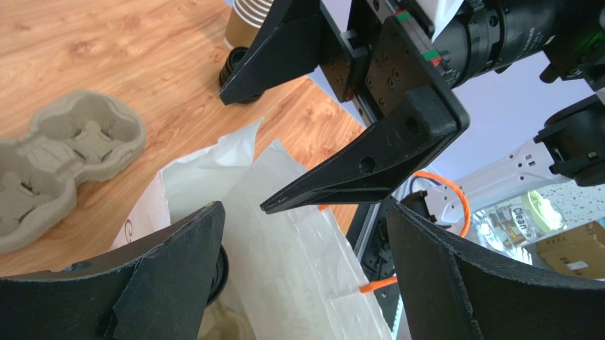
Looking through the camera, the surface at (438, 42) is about 6.3 inches away.
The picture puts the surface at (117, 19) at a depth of 21.5 inches.
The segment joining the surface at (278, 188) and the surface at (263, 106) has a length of 15.2 inches.
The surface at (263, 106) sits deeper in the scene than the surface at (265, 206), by 17.8 inches.
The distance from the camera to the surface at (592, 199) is 81.3 inches.
